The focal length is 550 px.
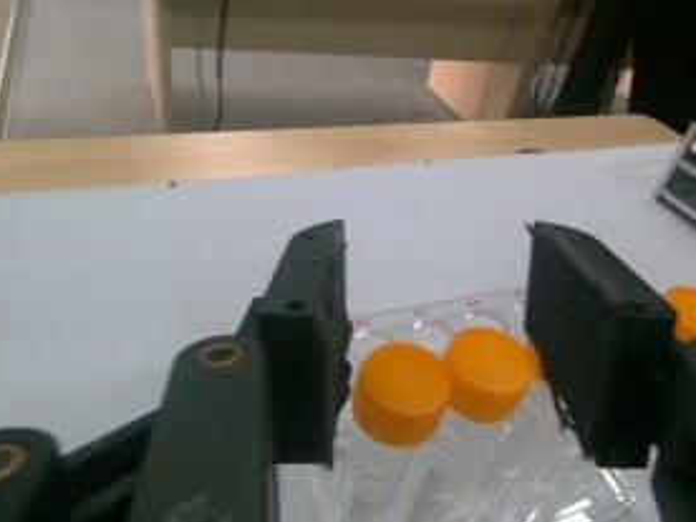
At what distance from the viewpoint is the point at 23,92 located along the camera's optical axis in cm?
182.6

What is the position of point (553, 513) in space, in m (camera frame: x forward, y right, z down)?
(0.226, 0.087, 0.107)

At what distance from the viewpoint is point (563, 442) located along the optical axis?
0.169 metres

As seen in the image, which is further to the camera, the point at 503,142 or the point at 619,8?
the point at 619,8

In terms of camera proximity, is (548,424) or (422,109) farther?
(422,109)

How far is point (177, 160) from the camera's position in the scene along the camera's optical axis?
430 millimetres

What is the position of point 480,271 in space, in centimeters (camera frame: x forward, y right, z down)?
(34.8, 8.5, 0.6)

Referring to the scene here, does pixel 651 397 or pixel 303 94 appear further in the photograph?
pixel 303 94

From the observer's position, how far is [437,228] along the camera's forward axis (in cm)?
37.6

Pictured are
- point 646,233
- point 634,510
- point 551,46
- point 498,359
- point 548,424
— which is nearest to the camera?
point 498,359

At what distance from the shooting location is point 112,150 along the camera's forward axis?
0.427 meters

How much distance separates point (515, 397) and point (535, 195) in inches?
13.36

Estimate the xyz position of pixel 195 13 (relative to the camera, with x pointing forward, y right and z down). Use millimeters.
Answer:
(1376, -375, -612)

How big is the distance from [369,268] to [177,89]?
4.689ft

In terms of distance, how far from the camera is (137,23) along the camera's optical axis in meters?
2.435

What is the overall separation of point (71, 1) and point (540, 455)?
297.2cm

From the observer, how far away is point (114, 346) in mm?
262

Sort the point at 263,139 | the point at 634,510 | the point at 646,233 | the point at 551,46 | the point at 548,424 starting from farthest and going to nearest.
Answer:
the point at 551,46, the point at 263,139, the point at 646,233, the point at 634,510, the point at 548,424

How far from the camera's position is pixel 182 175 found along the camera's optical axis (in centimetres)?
41.5

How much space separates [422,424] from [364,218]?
0.264m

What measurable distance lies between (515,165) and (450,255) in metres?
0.157

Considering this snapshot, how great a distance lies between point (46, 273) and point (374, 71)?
7.792 feet

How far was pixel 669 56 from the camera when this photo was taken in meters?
1.293
